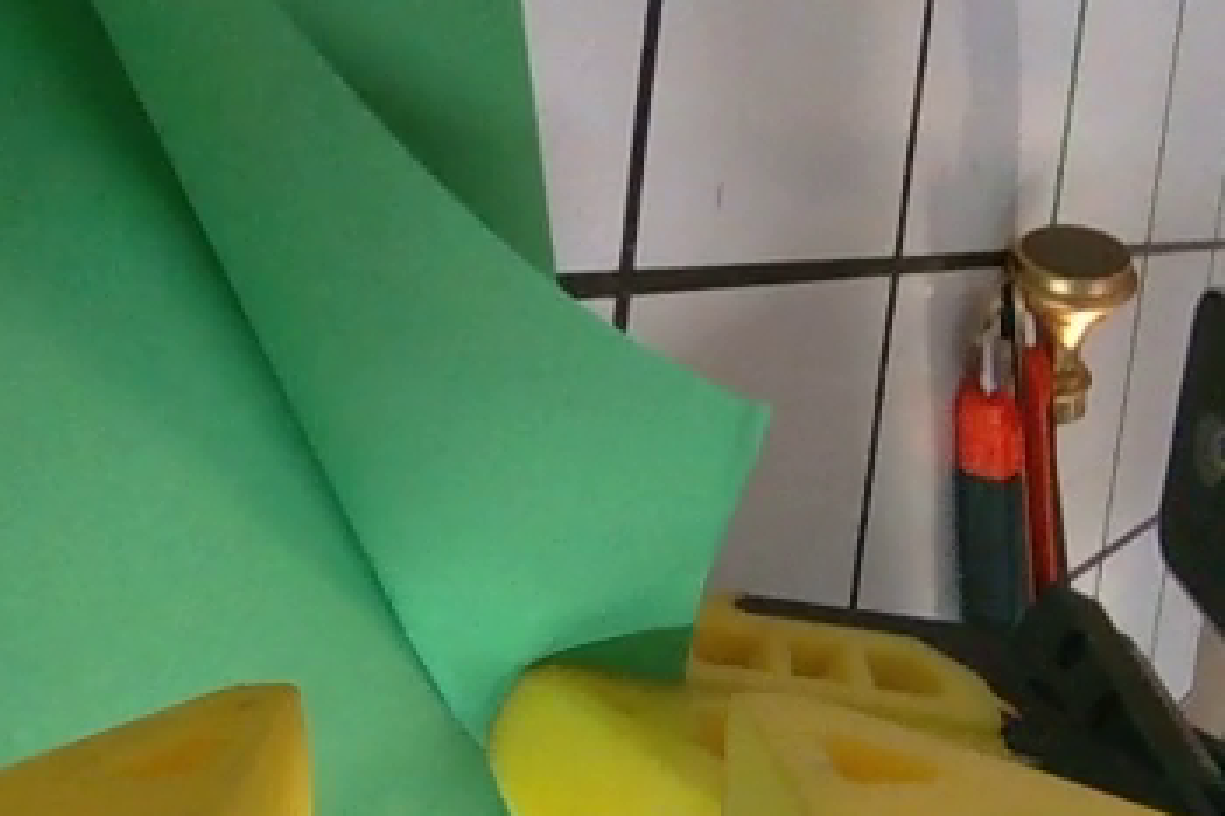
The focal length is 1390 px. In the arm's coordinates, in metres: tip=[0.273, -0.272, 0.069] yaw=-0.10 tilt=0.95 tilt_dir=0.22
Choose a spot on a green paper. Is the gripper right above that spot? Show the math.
Green paper: at (64, 506)
Going straight down, the gripper lands at: (16, 549)
Error right in the picture ≈ 0.005 m
Error up in the picture ≈ 0.002 m
Picture right, in the arm's axes = (cos(yaw), sin(yaw)) = (cos(-0.10), sin(-0.10)) = (0.995, -0.100)
Picture up, in the arm's axes = (-sin(yaw), cos(yaw)) = (0.100, 0.995)
Move = error right × picture right + error up × picture up = 0.005 × (0.995, -0.100) + 0.002 × (0.100, 0.995) = (0.005, 0.001) m
New position = tip + move = (0.273, -0.272) + (0.005, 0.001) = (0.278, -0.271) m
Length of the move = √(0.005² + 0.001²) = 0.005 m
Lined up (within 0.02 m)? 0.005 < 0.02, so yes
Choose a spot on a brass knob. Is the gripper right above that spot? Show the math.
Brass knob: at (1076, 278)
Going straight down, the gripper lands at: (16, 549)
Error right in the picture ≈ 0.255 m
Error up in the picture ≈ -0.017 m, ignoring height (the point only appears above the landing spot because of the viewpoint)
Picture right, in the arm's axes = (cos(yaw), sin(yaw)) = (cos(-0.10), sin(-0.10)) = (0.995, -0.100)
Picture up, in the arm's axes = (-sin(yaw), cos(yaw)) = (0.100, 0.995)
Move = error right × picture right + error up × picture up = 0.255 × (0.995, -0.100) + (-0.017) × (0.100, 0.995) = (0.252, -0.042) m
New position = tip + move = (0.273, -0.272) + (0.252, -0.042) = (0.525, -0.314) m
Length of the move = √(0.252² + (-0.042)²) = 0.255 m
Lined up (within 0.02 m)? 0.255 ≥ 0.02, so no
